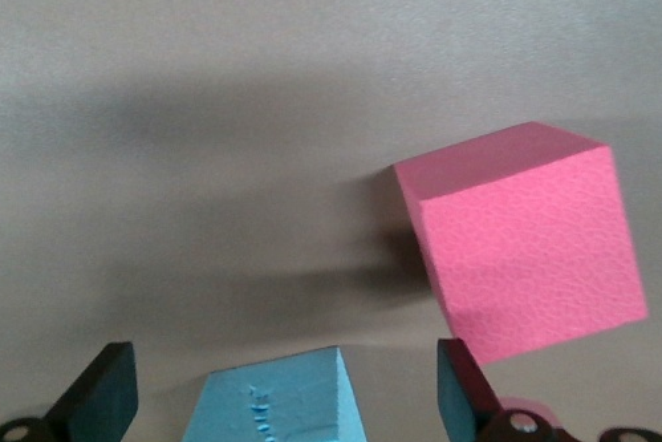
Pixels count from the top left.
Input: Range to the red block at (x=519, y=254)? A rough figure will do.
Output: ~159 millimeters
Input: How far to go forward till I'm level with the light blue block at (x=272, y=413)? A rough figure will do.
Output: ~28 millimeters
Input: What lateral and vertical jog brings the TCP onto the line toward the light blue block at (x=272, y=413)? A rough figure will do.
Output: Left by 8 millimeters / down by 41 millimeters
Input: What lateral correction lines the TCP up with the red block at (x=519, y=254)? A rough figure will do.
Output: Right by 72 millimeters
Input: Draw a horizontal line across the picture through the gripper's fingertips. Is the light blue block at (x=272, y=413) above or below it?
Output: Below
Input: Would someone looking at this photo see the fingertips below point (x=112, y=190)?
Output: Yes
